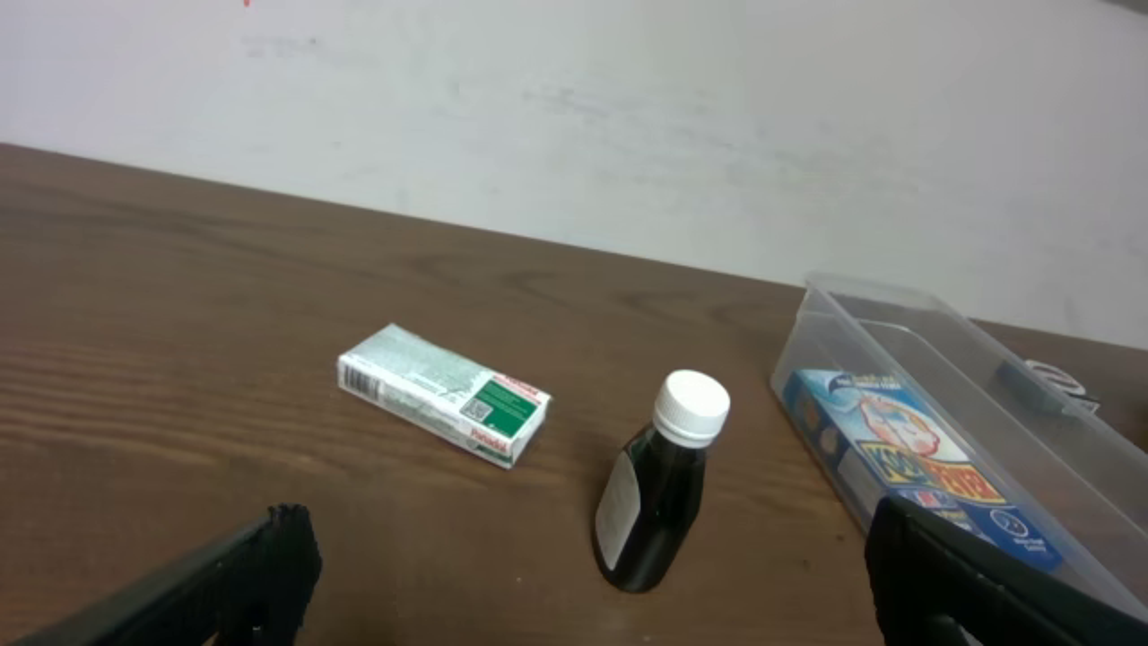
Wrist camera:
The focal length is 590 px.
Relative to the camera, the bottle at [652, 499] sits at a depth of 261 millimeters.
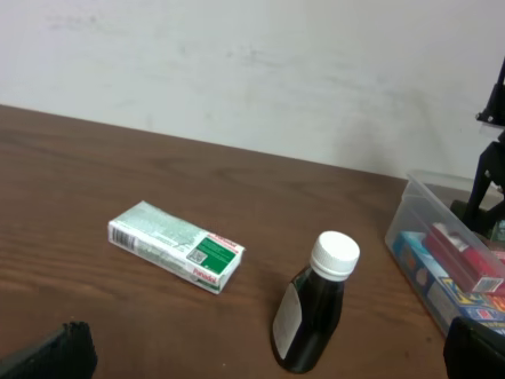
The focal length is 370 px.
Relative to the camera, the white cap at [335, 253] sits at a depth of 242 millimeters.
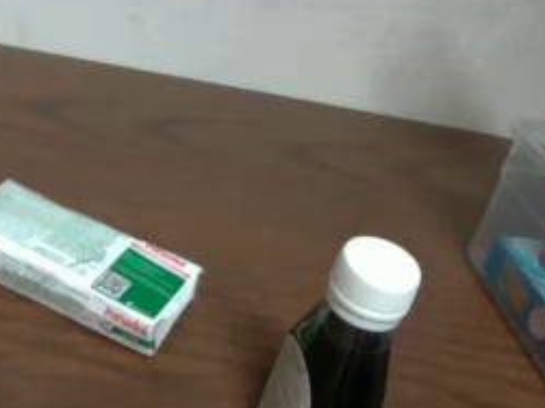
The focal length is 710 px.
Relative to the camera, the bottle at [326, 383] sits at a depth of 259 millimeters.
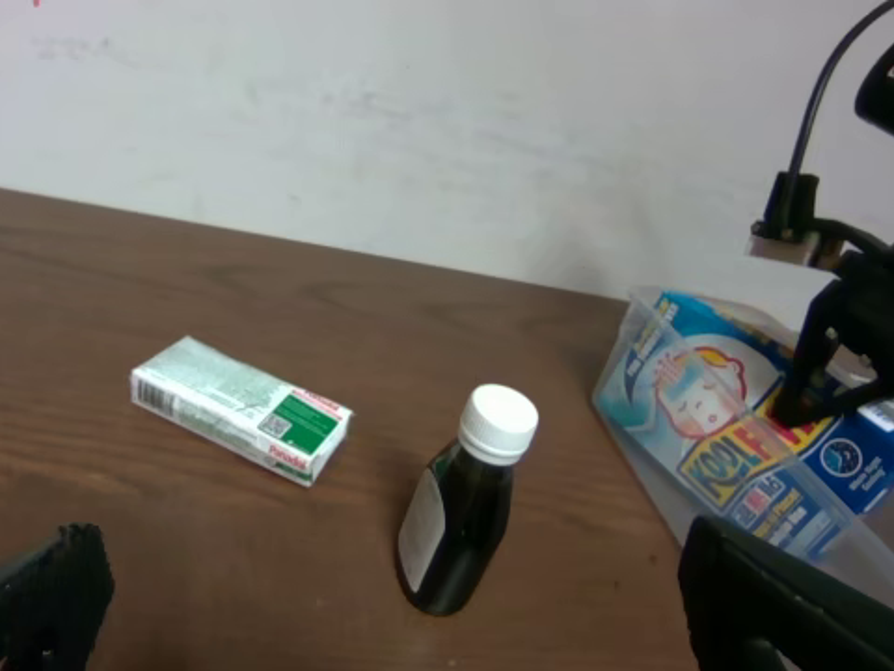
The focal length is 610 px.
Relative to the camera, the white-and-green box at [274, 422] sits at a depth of 335 millimeters.
